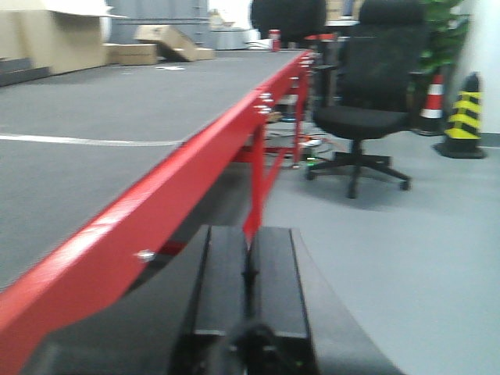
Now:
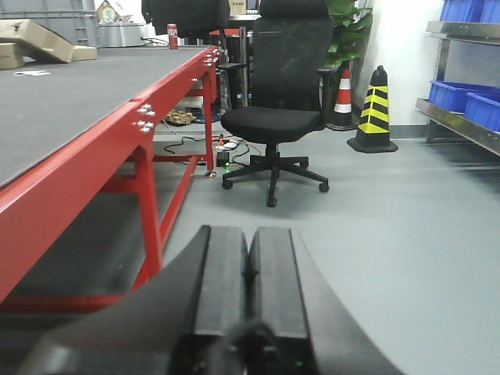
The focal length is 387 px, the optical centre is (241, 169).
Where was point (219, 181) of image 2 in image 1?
[303, 172]
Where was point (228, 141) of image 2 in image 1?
[312, 139]
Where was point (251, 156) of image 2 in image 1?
[335, 153]
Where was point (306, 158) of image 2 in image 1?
[390, 157]
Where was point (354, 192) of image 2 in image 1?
[437, 194]
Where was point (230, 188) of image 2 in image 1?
[313, 179]
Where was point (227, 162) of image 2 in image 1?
[311, 157]
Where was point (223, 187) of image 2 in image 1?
[307, 177]
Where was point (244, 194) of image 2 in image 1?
[326, 186]
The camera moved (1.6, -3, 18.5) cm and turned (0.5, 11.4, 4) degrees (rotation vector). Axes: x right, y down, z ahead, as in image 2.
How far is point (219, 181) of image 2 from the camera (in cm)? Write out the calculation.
In image 1: (303, 172)
Lens distortion: small
Corrected for the turn = (303, 172) rotated by (-0.5, -11.4, -4) degrees = (226, 174)
Parallax in x = 226 - 219 = 7 px, too small to triangulate
Depth by eye ≈ 243.7 cm
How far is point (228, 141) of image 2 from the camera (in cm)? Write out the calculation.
In image 1: (312, 139)
Lens distortion: small
Corrected for the turn = (312, 139) rotated by (-0.5, -11.4, -4) degrees = (232, 141)
Parallax in x = 232 - 228 = 4 px, too small to triangulate
Depth by eye ≈ 306.2 cm
